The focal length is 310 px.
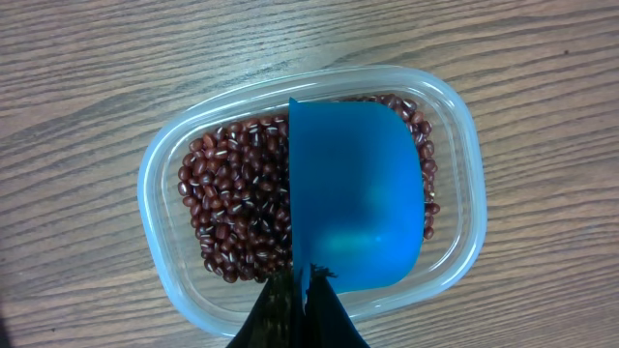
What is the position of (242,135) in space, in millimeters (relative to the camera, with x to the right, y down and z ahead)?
(-32, -18, 155)

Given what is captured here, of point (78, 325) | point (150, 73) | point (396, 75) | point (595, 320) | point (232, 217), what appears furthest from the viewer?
point (595, 320)

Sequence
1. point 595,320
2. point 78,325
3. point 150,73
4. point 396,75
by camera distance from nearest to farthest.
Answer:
1. point 396,75
2. point 150,73
3. point 78,325
4. point 595,320

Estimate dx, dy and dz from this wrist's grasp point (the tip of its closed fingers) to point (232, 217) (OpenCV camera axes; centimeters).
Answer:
(-3.8, -1.1, 6.7)

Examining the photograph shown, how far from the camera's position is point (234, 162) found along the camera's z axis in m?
0.157

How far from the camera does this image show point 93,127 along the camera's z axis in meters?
0.201

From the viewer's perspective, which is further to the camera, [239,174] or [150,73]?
[150,73]

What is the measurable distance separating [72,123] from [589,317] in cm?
40.8

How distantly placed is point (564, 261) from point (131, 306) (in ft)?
1.069

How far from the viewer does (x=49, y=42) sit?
0.628 ft

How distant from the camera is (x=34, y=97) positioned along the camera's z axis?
196mm

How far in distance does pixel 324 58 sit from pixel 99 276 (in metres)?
0.214

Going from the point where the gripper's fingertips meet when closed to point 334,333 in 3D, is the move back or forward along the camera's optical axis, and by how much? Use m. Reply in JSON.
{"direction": "back", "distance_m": 0.036}

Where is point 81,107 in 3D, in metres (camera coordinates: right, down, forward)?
(-0.144, -0.041, 0.198)

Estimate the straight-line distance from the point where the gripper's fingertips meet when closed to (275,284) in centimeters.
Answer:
1.7

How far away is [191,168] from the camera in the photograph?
0.161 meters

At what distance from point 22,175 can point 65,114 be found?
4.9 cm

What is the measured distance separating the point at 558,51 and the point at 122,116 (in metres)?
0.298

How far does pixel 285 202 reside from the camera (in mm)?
165

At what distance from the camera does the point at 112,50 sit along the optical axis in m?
0.195

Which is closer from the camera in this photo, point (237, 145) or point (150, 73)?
point (237, 145)

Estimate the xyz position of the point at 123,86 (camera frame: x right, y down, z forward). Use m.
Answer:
(-0.117, -0.055, 0.198)

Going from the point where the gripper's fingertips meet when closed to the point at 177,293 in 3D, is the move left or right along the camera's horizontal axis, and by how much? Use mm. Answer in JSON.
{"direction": "left", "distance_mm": 60}

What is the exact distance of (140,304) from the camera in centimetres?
22.1

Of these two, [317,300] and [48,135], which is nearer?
[317,300]

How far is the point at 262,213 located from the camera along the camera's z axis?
16.3 centimetres

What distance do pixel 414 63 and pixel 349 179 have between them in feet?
0.449
